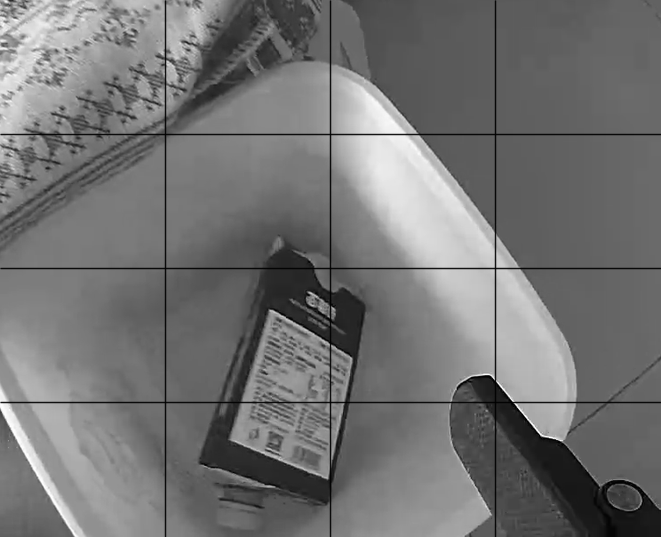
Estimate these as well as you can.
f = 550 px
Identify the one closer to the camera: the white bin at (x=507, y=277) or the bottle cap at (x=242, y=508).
I'd say the white bin.
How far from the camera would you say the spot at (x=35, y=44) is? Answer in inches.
Approximately 6.9 in.
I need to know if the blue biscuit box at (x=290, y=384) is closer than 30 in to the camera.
Yep.
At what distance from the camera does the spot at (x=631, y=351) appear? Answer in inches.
Depth: 20.7 in.
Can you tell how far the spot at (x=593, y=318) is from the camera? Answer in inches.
Around 20.8 in.
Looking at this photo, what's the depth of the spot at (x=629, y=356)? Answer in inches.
About 20.7 in.
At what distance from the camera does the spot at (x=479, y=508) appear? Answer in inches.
About 8.6 in from the camera.
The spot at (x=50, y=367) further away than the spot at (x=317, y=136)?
Nope.
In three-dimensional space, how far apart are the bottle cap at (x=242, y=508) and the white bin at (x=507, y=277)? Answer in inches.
That's roughly 9.6 in.
